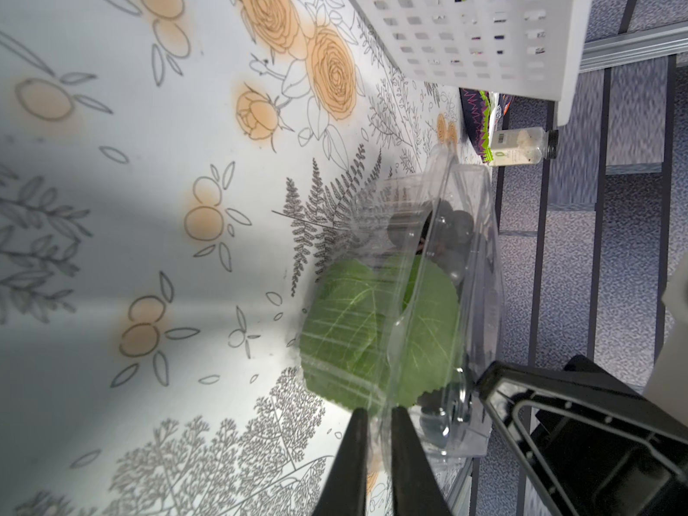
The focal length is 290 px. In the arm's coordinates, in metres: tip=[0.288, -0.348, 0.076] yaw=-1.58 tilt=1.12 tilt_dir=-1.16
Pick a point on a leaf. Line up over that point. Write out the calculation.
Leaf: pixel (86, 100)
Spot straight below the gripper: (258, 378)
Gap right in the image ≈ -0.047 m
Gap up in the image ≈ 0.087 m
Image right, in the arm's axes = (cos(yaw), sin(yaw)) = (cos(-1.58), sin(-1.58)) = (-0.009, -1.000)
Image up, in the arm's axes = (-sin(yaw), cos(yaw)) = (1.000, -0.009)
Move = gap right × image right + gap up × image up = -0.047 × (-0.009, -1.000) + 0.087 × (1.000, -0.009) = (0.087, 0.046) m
New position = tip + move = (0.288, -0.348) + (0.087, 0.046) = (0.375, -0.302) m
Distance to move = √(0.087² + 0.046²) = 0.098 m
Lined up before the move (within 0.02 m)? 0.098 ≥ 0.02, so no
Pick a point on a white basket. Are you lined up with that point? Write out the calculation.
White basket: pixel (488, 42)
Spot straight below the gripper: (258, 378)
Gap right in the image ≈ 0.078 m
Gap up in the image ≈ 0.140 m
Image right, in the arm's axes = (cos(yaw), sin(yaw)) = (cos(-1.58), sin(-1.58)) = (-0.009, -1.000)
Image up, in the arm's axes = (-sin(yaw), cos(yaw)) = (1.000, -0.009)
Move = gap right × image right + gap up × image up = 0.078 × (-0.009, -1.000) + 0.140 × (1.000, -0.009) = (0.139, -0.079) m
New position = tip + move = (0.288, -0.348) + (0.139, -0.079) = (0.427, -0.427) m
Distance to move = √(0.139² + (-0.079)²) = 0.160 m
Lined up (within 0.02 m)? 0.160 ≥ 0.02, so no
